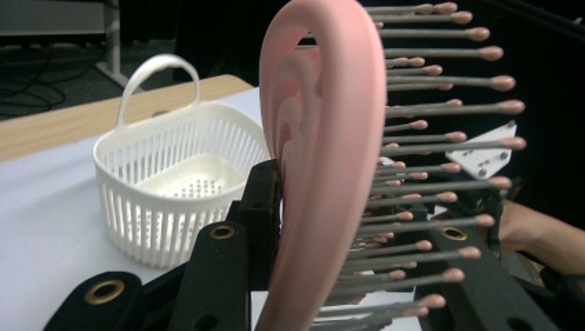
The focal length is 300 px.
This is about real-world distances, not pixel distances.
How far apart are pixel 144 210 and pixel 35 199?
153 mm

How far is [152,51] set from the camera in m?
2.048

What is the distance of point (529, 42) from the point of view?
960mm

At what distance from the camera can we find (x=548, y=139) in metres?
1.001

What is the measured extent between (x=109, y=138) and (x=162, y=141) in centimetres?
6.1

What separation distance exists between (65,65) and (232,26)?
0.978 m

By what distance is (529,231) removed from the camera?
0.340 m

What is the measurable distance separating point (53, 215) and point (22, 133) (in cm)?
16.3

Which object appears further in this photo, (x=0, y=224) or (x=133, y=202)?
(x=0, y=224)

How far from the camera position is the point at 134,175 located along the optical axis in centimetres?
29.2

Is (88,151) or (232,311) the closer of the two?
(232,311)

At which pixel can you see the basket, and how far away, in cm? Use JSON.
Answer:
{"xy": [171, 186], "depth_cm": 33.8}

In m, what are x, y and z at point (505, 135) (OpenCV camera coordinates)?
(0.226, -0.032, 0.316)

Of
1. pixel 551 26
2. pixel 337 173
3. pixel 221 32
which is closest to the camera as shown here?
pixel 337 173

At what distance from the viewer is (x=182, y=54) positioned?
5.024ft

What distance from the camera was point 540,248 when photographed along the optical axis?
0.346m

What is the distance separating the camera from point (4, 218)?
10.44 inches

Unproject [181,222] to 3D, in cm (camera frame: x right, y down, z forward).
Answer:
(-8.8, 4.5, 23.7)
